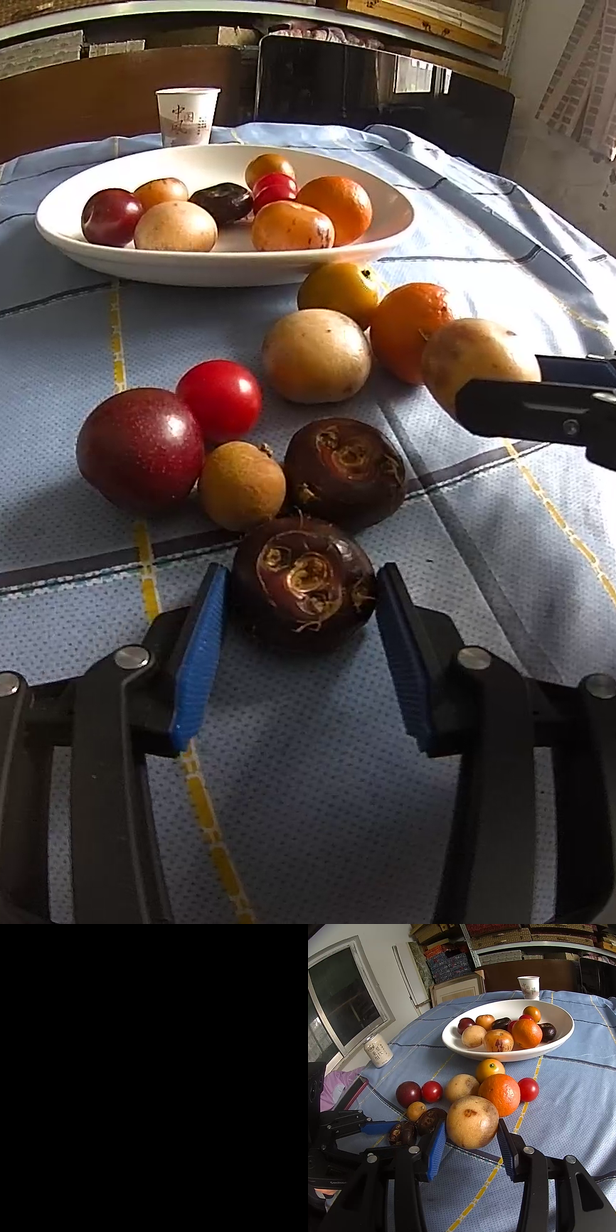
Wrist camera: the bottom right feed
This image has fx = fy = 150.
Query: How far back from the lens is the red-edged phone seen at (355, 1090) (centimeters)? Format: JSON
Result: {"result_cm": 33.0}
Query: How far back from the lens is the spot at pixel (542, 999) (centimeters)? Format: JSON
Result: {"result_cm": 37.8}
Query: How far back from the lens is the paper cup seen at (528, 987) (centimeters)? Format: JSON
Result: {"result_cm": 35.6}
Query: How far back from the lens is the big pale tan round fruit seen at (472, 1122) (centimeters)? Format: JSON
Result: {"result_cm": 10.3}
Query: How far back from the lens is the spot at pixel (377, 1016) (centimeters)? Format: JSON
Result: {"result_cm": 120.1}
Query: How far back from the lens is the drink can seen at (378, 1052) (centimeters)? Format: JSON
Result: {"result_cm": 34.6}
